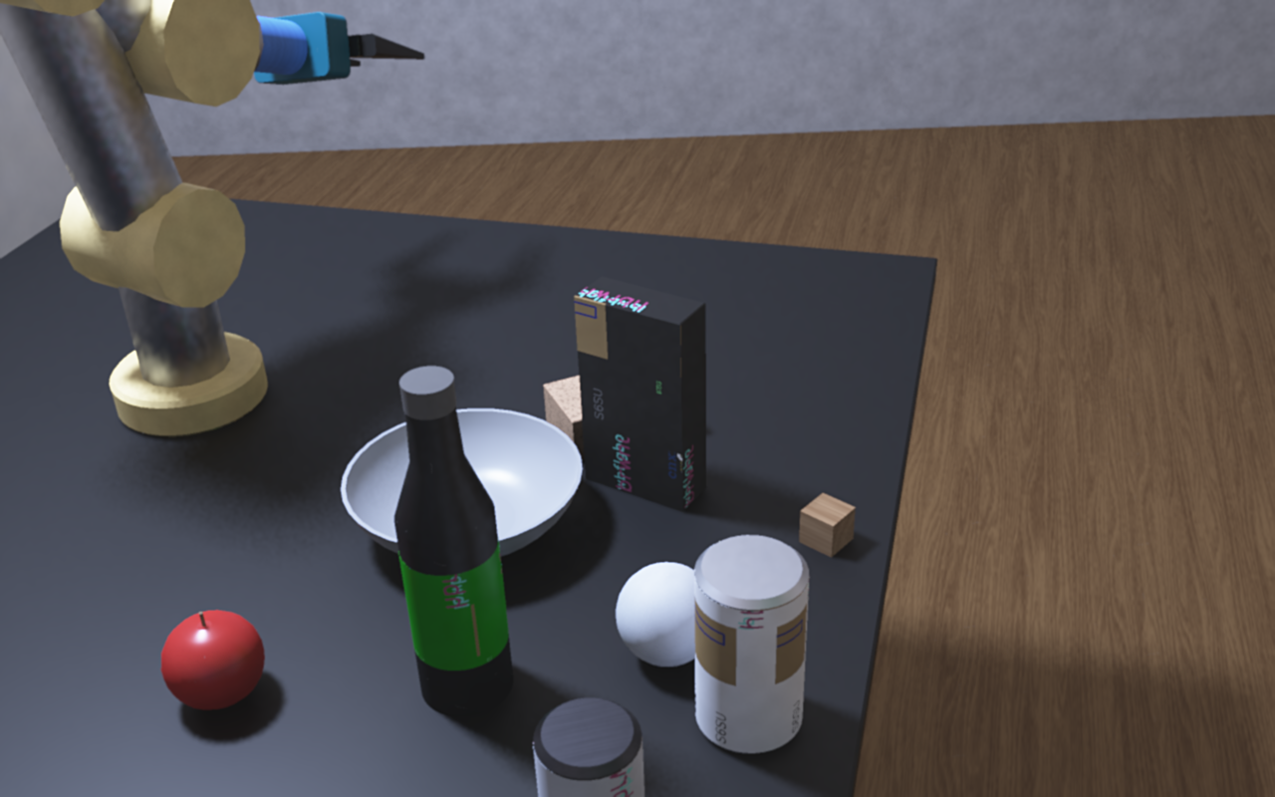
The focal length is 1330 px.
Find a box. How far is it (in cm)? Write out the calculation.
Pixel: (642, 391)
Opposite edges: (581, 394), (705, 394)
Size in pixels = 705 - 581 = 124 px
Physical size ≈ 9.6 cm
Distance = focal length × physical size / size in pixels = 1330 × 9.6 / 124 = 103.0 cm
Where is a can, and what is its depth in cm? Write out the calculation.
Pixel: (750, 643)
Opposite edges: (751, 535), (751, 753)
Size in pixels = 753 - 535 = 218 px
Physical size ≈ 13.3 cm
Distance = focal length × physical size / size in pixels = 1330 × 13.3 / 218 = 81.1 cm
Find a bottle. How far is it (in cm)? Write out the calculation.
Pixel: (450, 557)
Opposite edges: (399, 547), (497, 535)
Size in pixels = √((497 - 399)² + (547 - 535)²) = 99 px
Physical size ≈ 5.7 cm
Distance = focal length × physical size / size in pixels = 1330 × 5.7 / 99 = 76.6 cm
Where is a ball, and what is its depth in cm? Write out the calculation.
Pixel: (658, 615)
Opposite edges: (655, 564), (655, 664)
Size in pixels = 664 - 564 = 100 px
Physical size ≈ 6.3 cm
Distance = focal length × physical size / size in pixels = 1330 × 6.3 / 100 = 83.8 cm
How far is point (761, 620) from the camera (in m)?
0.742
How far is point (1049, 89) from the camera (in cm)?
357.3
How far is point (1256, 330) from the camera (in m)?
2.634
